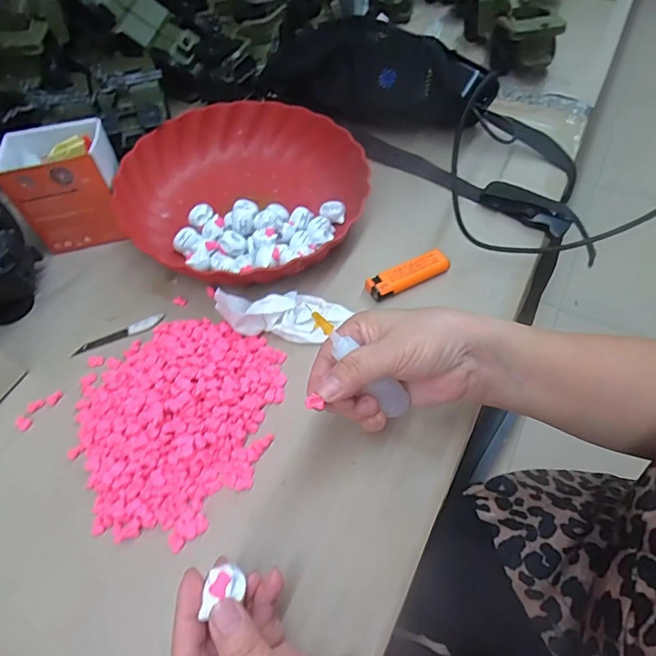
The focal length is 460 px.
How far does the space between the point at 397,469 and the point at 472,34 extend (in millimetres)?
714

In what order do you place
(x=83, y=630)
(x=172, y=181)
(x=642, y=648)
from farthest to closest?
(x=172, y=181) → (x=83, y=630) → (x=642, y=648)

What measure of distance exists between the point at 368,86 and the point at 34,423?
488 mm

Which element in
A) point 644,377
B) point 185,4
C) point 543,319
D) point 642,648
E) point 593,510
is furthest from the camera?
point 543,319

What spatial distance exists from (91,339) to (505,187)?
0.43 metres

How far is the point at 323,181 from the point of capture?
0.51 meters

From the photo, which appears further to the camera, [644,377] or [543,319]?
[543,319]

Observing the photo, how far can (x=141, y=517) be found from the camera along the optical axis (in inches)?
12.28

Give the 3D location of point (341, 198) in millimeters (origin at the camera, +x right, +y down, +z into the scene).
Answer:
(15, -141, 495)

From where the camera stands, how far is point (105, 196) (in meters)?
0.44

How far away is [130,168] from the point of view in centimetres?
47.2

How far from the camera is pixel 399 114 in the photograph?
541 mm

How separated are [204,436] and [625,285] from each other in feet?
4.39

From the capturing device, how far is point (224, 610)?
0.23 m

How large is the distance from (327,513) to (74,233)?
0.37 m

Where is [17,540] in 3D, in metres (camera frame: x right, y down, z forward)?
(-0.217, 0.149, 0.320)

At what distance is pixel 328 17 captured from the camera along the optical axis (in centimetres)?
63.2

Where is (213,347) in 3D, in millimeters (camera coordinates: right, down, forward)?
(-93, 16, 372)

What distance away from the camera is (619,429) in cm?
32.4

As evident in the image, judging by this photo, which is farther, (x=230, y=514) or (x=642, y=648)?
(x=230, y=514)

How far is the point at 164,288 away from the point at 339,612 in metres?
0.32

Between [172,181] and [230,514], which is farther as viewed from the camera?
[172,181]

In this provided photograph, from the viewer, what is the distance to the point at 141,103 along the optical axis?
50.9 cm
